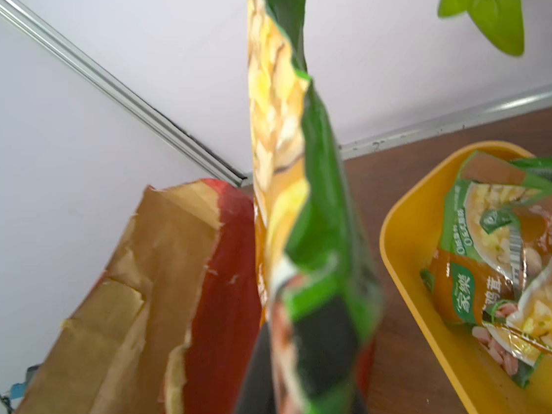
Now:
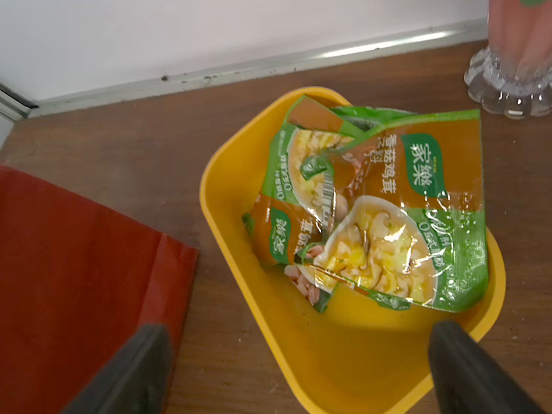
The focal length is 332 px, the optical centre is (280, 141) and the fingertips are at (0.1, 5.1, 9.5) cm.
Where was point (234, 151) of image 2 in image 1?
[408, 208]
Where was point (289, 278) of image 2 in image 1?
[479, 341]
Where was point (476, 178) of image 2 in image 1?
out of view
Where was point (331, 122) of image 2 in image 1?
[511, 175]
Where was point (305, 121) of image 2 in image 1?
[481, 176]
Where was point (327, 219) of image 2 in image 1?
[518, 276]
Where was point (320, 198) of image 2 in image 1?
[507, 254]
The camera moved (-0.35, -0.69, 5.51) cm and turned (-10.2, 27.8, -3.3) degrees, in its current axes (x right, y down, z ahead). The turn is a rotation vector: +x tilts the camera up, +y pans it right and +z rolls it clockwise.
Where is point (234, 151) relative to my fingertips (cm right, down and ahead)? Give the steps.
Match in image 1: (408, 208)
Lens distortion: small
Corrected for the turn = (408, 208) rotated by (10.2, -27.8, 3.3) degrees = (238, 147)
Disparity in x = 238 - 234 = 4 px, too small to triangulate
Depth ≈ 33.7 cm
Right of the camera = (x - centre x) · depth / focal length = (234 - 280) · 33.7 / 332 = -4.7 cm
Down from the camera = (y - centre y) · depth / focal length = (151 - 141) · 33.7 / 332 = 1.0 cm
Offset = (right, down, depth) - fingertips = (-4.7, 1.0, 33.7) - (0.1, 5.1, 9.5) = (-4.8, -4.1, 24.2) cm
Is that point where the fingertips would close? no
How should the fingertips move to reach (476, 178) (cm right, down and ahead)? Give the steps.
Match in image 1: out of view, so can't triangulate
Depth ≈ 22.5 cm
Right of the camera ≈ 13.3 cm
Down from the camera ≈ 2.3 cm
Offset = (right, down, depth) - fingertips = (13.3, 2.3, 22.5) - (0.1, 5.1, 9.5) = (13.2, -2.8, 13.0) cm
Is that point where the fingertips would close? no
